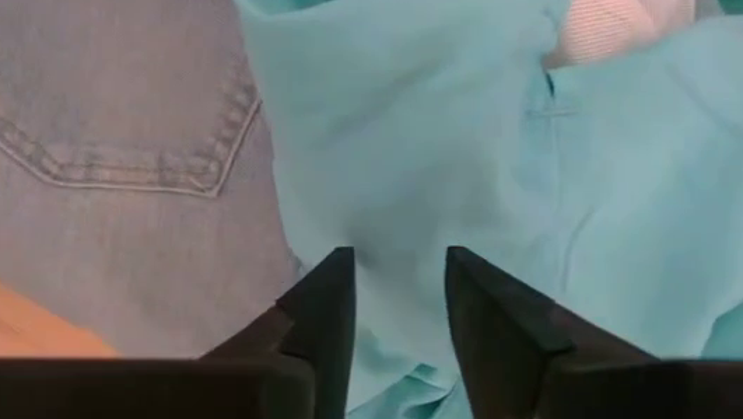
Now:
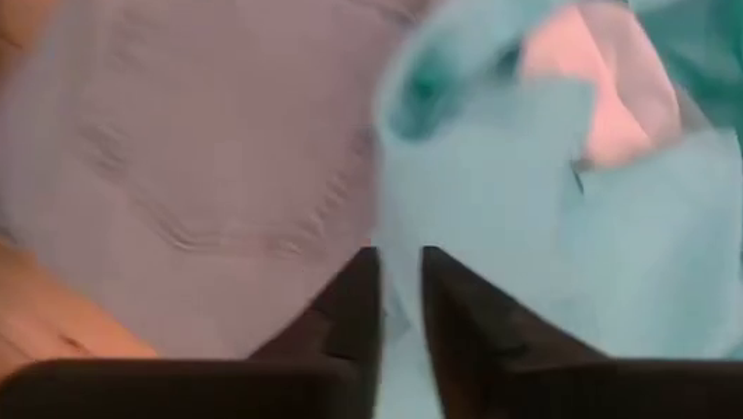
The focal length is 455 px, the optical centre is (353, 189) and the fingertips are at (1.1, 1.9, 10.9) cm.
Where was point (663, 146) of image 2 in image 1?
[673, 33]
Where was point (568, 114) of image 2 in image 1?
out of view
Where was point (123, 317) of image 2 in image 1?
out of view
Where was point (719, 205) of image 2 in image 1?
out of view
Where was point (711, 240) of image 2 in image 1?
[730, 167]
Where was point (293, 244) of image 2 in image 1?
[193, 178]
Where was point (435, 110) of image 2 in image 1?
out of view
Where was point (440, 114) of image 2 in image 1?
out of view
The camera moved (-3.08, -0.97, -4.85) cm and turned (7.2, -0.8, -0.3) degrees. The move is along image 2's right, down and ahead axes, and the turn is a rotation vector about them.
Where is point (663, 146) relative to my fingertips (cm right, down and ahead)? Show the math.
Same point in image 1: (673, 33)
Lens distortion: small
Corrected for the turn = (673, 33) rotated by (-7.2, 0.8, 0.3) degrees = (672, 95)
Shift in y = 95 - 146 = -51 px
Pixels from centre = 95 - 189 = -94 px
Depth = (focal length · move down - pixels from centre · move ahead) / shift = (455 · (-0.97) - (-94) · (-4.85)) / (-51) = (-441.35 - 455.9) / (-51) = -897.25 / (-51) = 17.6 cm
Right of the camera = (x - centre x) · depth / focal length = (663 - 353) · 17.6 / 455 = 12.0 cm
Down from the camera = (y - centre y) · depth / focal length = (146 - 189) · 17.6 / 455 = -1.7 cm
Offset = (right, down, depth) - fingertips = (12.0, -1.7, 17.6) - (1.1, 1.9, 10.9) = (10.9, -3.6, 6.7) cm
Between the fingers? no
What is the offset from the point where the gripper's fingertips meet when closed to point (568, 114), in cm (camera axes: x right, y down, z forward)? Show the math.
Same point in image 1: out of view, so can't triangulate
Depth by eye ≈ 16.8 cm
Right of the camera = (x - centre x) · depth / focal length = (568 - 353) · 16.8 / 455 = 7.9 cm
Down from the camera = (y - centre y) · depth / focal length = (114 - 189) · 16.8 / 455 = -2.8 cm
Offset = (right, down, depth) - fingertips = (7.9, -2.8, 16.8) - (1.1, 1.9, 10.9) = (6.8, -4.7, 5.9) cm
Between the fingers? no
